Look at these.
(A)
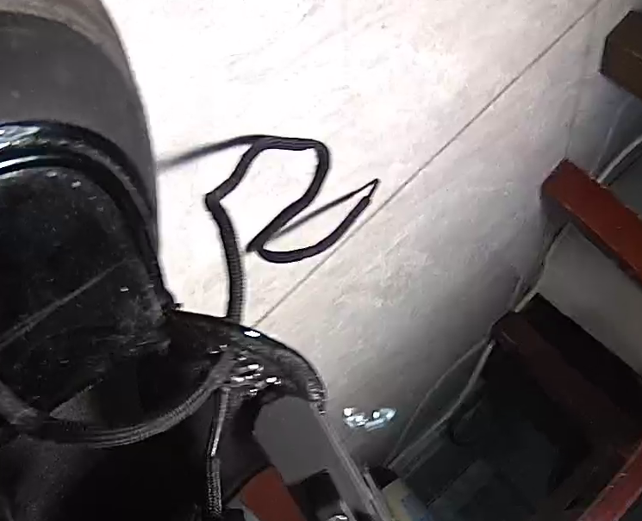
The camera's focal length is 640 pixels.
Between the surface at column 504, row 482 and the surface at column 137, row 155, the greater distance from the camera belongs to the surface at column 504, row 482.
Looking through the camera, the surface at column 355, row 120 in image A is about 27.6 cm away.
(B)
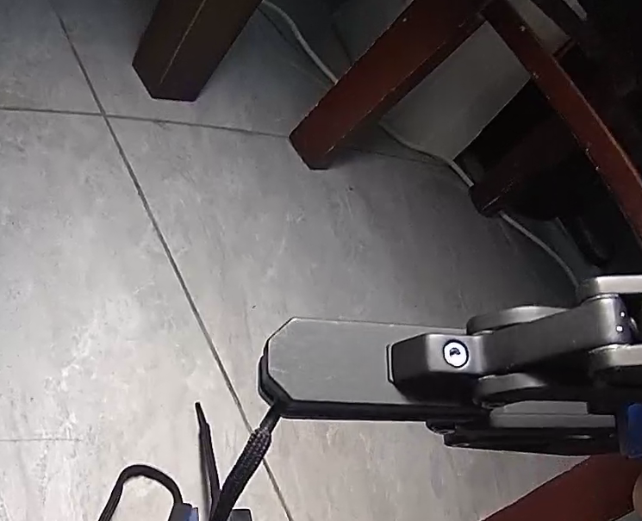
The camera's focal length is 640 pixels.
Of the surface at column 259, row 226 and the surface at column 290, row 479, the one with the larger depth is the surface at column 259, row 226.
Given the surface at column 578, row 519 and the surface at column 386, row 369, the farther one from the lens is the surface at column 578, row 519.
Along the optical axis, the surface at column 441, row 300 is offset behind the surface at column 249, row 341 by 20.0 cm.
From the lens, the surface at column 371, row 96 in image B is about 52.6 cm away.
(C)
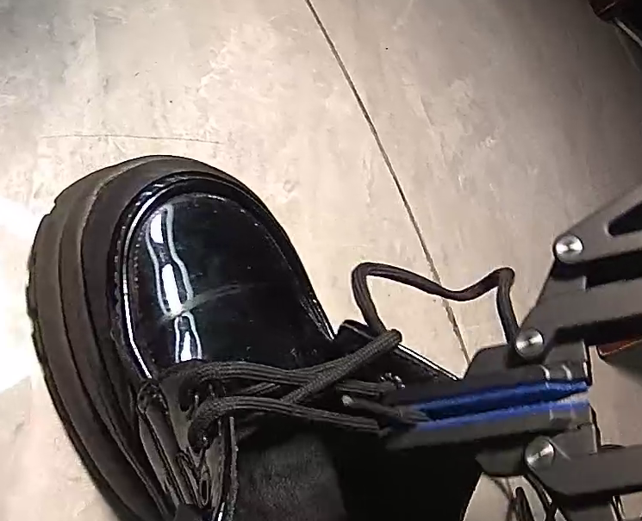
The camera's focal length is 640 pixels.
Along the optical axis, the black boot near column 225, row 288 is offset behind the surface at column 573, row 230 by 3.2 cm.
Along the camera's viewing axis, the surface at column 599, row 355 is 42.9 cm out.
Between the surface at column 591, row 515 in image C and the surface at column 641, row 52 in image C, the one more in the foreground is the surface at column 591, row 515 in image C.
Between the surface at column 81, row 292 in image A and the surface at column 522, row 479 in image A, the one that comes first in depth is the surface at column 81, row 292 in image A.
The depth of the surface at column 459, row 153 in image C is 40.9 cm.
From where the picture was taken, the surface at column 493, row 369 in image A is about 101.1 cm away.
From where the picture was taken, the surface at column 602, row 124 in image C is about 57.7 cm away.
